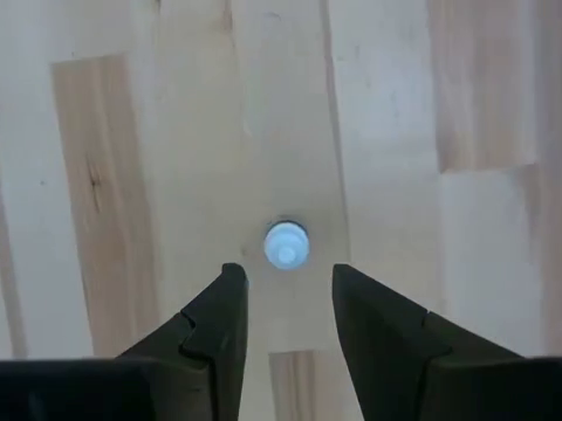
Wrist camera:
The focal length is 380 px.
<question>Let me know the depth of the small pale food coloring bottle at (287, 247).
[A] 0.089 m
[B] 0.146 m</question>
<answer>B</answer>
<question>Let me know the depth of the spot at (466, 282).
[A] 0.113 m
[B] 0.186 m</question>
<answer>B</answer>
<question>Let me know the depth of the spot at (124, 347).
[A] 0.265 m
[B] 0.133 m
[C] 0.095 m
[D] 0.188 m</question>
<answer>D</answer>
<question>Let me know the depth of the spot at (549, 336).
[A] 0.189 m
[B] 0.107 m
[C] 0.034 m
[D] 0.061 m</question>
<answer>A</answer>
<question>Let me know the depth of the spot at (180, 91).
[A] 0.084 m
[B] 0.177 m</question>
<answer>B</answer>
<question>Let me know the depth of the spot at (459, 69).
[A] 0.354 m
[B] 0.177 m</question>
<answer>B</answer>
